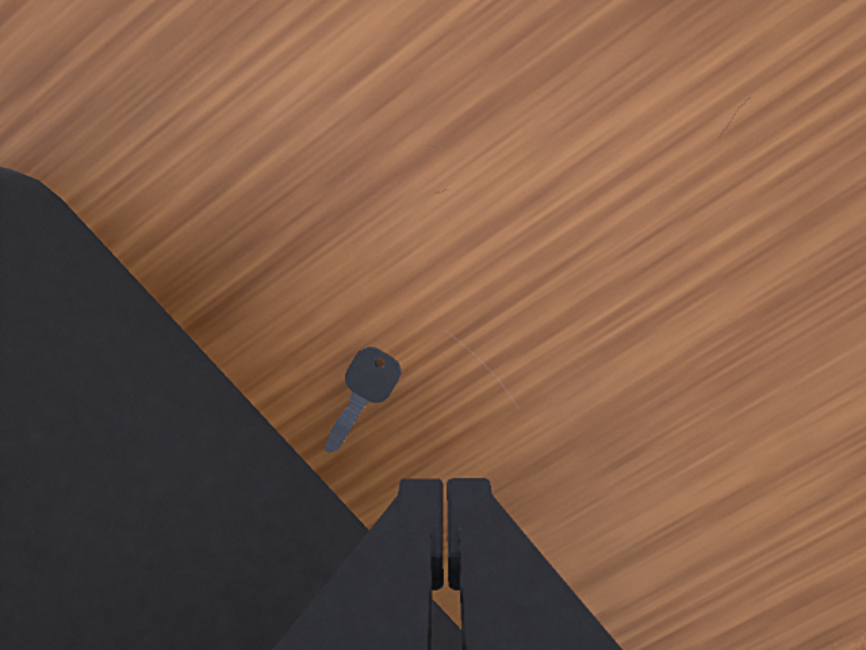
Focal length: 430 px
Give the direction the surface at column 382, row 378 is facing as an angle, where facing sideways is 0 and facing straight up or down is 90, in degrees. 90
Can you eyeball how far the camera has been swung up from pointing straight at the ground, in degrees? 8
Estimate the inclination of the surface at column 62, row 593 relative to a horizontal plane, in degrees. 90
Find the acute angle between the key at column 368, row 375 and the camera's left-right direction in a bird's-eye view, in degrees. 59
